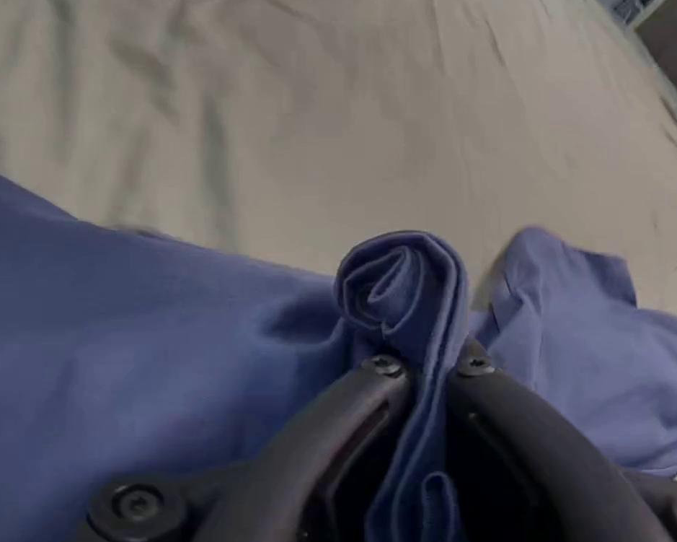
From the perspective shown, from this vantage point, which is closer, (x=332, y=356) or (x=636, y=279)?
(x=332, y=356)

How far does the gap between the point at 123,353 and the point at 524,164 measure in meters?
0.29

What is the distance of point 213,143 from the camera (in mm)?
183

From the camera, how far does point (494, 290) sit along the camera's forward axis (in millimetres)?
224

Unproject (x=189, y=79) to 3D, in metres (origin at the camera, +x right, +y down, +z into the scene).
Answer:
(-0.080, -0.091, 0.187)

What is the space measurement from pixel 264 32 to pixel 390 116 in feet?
0.31

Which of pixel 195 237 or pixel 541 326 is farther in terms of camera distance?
pixel 541 326

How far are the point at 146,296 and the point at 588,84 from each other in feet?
1.87

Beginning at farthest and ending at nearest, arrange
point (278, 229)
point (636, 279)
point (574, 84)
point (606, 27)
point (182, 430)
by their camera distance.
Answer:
1. point (606, 27)
2. point (574, 84)
3. point (636, 279)
4. point (278, 229)
5. point (182, 430)

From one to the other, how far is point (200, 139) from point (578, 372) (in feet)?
0.74

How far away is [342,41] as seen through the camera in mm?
247

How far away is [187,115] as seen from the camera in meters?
0.18

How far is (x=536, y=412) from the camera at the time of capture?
0.07 metres

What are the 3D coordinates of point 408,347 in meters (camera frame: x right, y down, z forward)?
(0.017, 0.020, 0.102)

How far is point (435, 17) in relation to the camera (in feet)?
1.04

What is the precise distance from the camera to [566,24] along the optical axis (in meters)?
0.52

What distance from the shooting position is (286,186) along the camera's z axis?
0.19 meters

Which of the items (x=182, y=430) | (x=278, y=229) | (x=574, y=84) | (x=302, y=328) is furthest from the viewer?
(x=574, y=84)

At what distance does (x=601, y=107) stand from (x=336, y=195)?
44.7 cm

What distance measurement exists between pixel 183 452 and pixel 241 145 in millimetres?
134

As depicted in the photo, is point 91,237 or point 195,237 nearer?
point 91,237

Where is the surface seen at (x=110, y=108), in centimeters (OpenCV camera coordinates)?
(-10.9, -6.5, 16.4)

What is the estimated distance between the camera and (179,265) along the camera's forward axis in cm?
15.3
